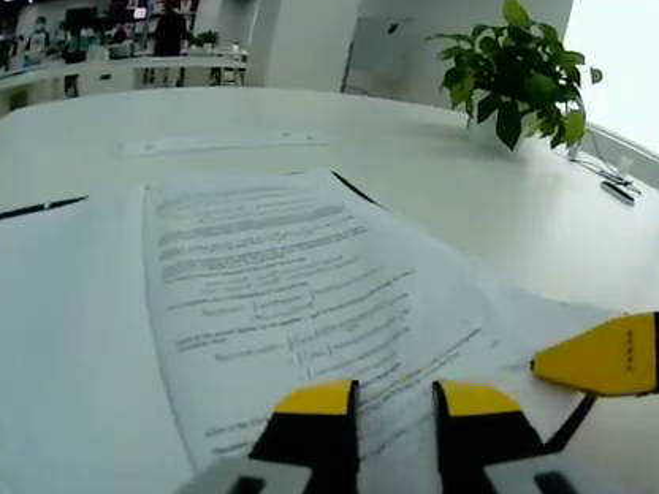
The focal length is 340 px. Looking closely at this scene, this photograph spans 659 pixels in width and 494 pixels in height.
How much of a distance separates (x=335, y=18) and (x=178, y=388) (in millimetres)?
2974

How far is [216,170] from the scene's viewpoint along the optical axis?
0.324m

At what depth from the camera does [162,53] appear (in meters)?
3.275

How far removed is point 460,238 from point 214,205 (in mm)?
200

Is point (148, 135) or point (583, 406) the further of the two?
point (148, 135)

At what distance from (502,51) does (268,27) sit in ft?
7.683

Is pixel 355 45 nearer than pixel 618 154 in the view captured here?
No

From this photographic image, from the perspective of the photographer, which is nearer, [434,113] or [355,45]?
[434,113]

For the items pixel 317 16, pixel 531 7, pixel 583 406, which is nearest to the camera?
pixel 583 406

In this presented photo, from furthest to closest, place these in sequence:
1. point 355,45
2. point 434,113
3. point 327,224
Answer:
point 355,45
point 434,113
point 327,224

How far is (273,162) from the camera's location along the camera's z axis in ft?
1.189

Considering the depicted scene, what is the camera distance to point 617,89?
134.9cm

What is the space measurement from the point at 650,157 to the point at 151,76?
200.71 inches

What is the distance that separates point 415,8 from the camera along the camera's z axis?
2.540m

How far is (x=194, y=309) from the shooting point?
0.492 feet

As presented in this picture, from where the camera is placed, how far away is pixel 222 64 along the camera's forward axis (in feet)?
6.789

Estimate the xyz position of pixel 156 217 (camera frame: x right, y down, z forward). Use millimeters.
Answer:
(-123, -18, 211)

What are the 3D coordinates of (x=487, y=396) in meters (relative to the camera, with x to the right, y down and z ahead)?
(0.047, 0.048, 0.088)

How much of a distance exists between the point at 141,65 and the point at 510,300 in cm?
244.2

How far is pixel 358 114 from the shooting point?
0.720 metres

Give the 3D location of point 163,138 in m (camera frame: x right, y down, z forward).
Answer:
(-0.232, -0.140, 0.398)

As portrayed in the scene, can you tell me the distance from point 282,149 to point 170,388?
1.118ft

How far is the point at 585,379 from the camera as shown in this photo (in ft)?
0.265
